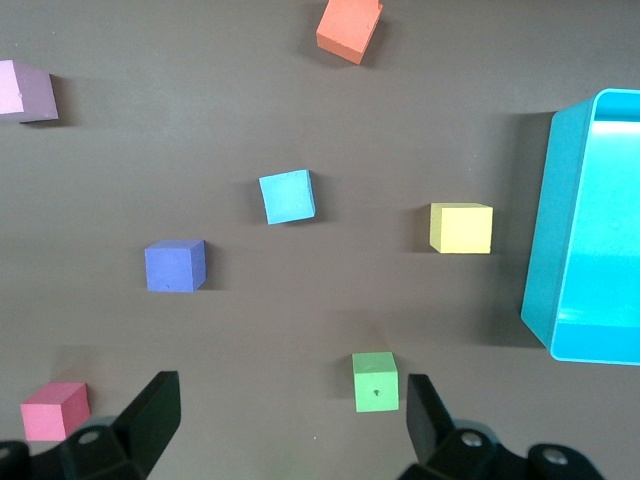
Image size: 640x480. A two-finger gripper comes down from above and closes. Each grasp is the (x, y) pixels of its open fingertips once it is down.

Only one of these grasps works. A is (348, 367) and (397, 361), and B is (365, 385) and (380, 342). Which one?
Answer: A

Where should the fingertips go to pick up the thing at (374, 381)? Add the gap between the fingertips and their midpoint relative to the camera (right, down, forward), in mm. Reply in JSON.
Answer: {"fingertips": [[347, 381], [401, 378]], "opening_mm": 80, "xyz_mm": [77, 206, 575]}

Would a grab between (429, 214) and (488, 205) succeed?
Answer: Yes

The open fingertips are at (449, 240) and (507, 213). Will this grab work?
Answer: No

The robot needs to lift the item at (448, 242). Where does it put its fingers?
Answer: [[456, 194], [460, 259]]

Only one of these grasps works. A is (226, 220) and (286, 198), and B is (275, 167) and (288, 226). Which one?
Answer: B

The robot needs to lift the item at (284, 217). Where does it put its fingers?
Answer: [[260, 201], [319, 190]]

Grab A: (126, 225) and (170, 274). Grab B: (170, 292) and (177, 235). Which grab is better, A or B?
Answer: B

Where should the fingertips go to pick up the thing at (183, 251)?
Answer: [[157, 239], [201, 288]]

